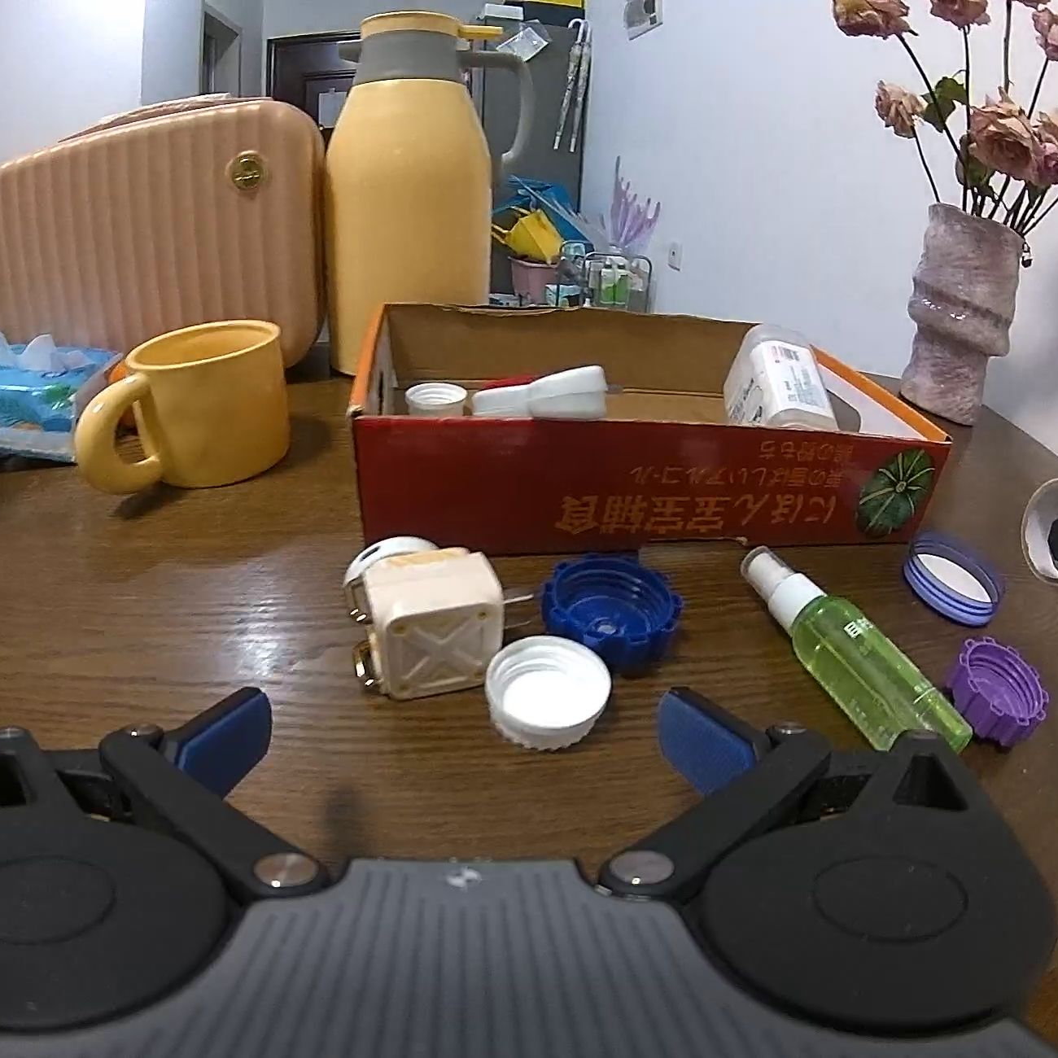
Q: I'm wondering whether the blue cap near 620,608 is less wide than 0.03 metres.
A: no
Q: Could you estimate how far the green spray bottle near 873,681 is from the camera in m?
A: 0.179
Q: What's the distance from my viewpoint to the white bottle near 774,383 in m?
A: 0.274
Q: What's the range from the camera to the blue cap near 620,608 in m?
A: 0.239
